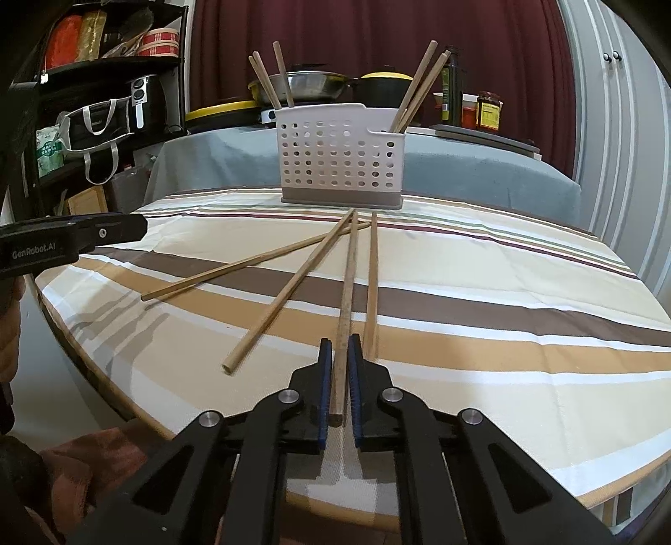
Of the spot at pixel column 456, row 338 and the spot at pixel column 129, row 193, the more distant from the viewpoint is the spot at pixel column 129, row 193.
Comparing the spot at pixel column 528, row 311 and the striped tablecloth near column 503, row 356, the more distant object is the spot at pixel column 528, row 311.
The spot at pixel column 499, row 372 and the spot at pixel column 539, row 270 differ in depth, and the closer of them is the spot at pixel column 499, row 372.
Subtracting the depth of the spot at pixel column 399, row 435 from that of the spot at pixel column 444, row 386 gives 5.2 centimetres.
